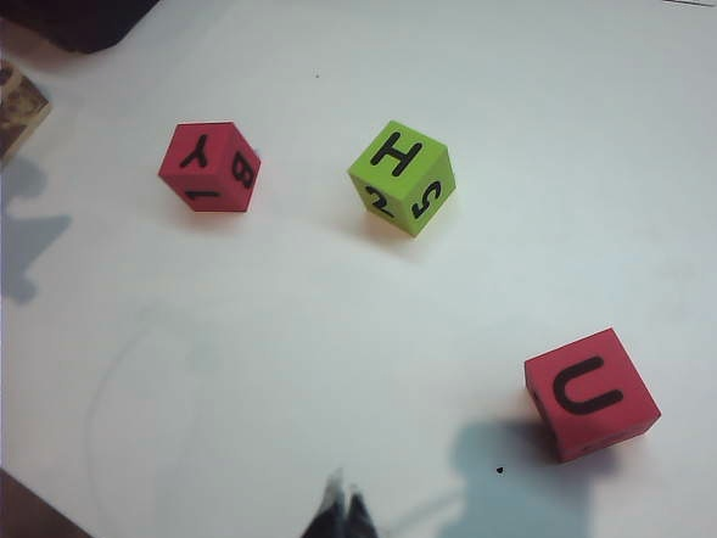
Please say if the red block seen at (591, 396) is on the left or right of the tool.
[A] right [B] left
[A] right
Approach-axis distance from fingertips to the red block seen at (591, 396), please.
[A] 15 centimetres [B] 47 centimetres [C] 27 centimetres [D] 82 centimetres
[A] 15 centimetres
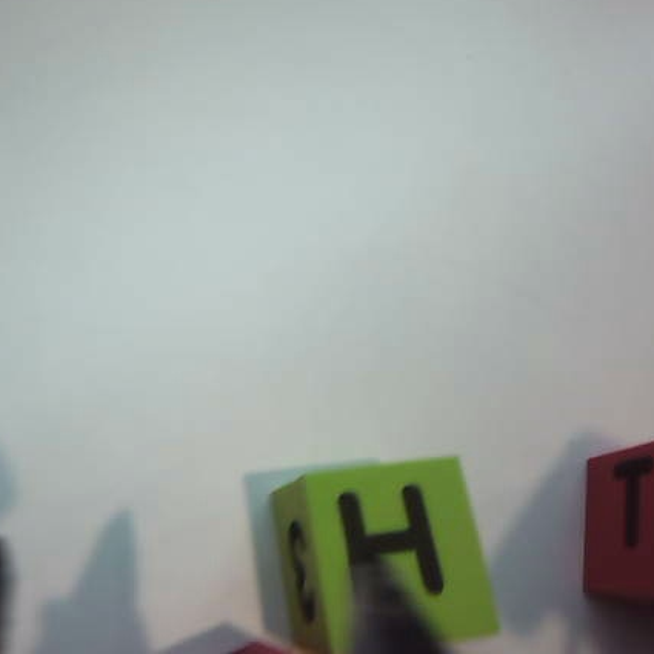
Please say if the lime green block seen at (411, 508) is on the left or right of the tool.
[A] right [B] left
[A] right
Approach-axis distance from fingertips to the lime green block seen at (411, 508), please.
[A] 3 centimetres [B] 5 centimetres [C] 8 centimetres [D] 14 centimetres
[C] 8 centimetres
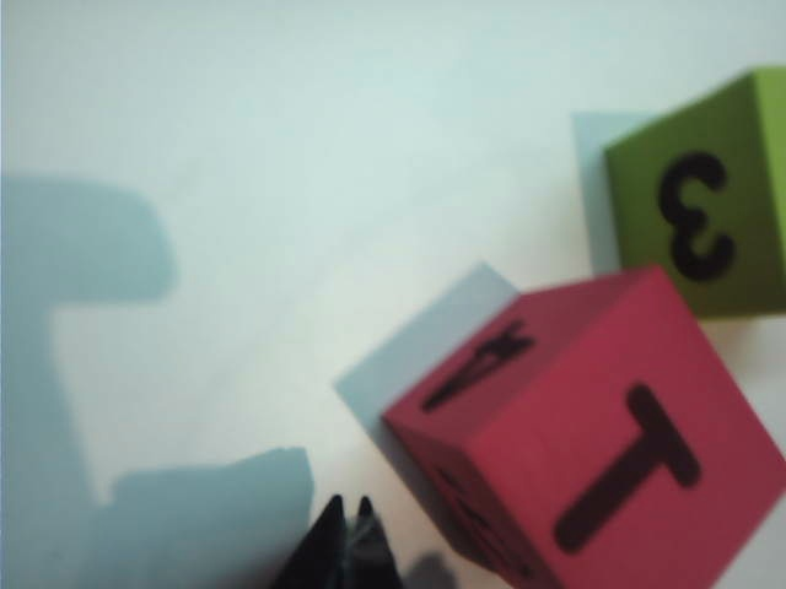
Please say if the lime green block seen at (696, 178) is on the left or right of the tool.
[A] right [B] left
[A] right
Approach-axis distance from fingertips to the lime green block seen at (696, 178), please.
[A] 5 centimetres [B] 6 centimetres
[B] 6 centimetres
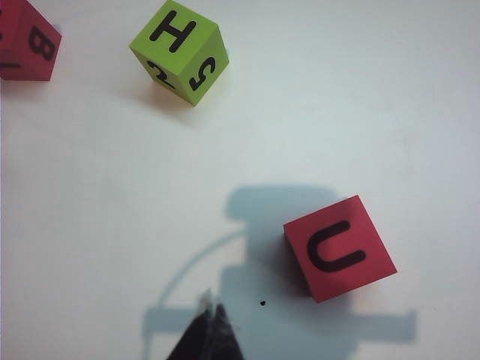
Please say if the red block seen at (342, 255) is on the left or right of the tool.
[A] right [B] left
[A] right
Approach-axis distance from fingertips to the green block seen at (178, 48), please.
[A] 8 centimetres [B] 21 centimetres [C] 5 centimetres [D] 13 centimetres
[B] 21 centimetres
